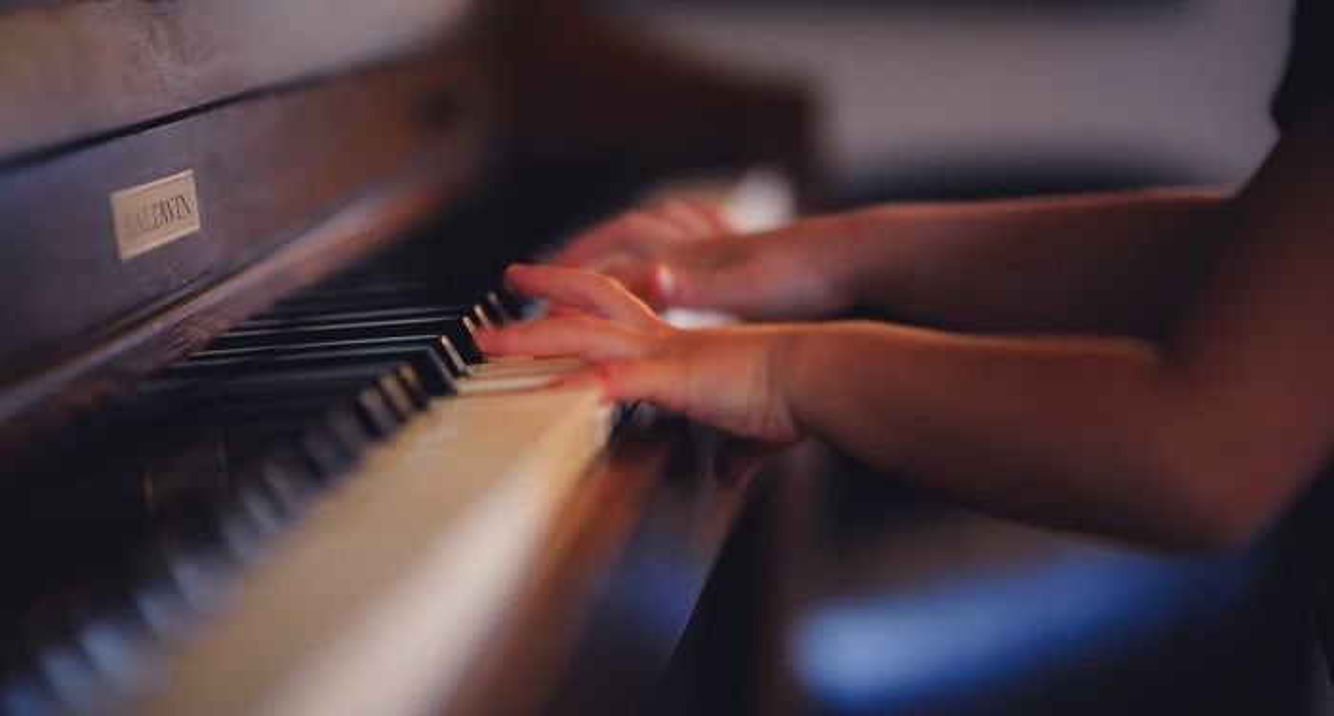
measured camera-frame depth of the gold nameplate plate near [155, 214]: 81.5 cm
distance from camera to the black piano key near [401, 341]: 79.8 cm
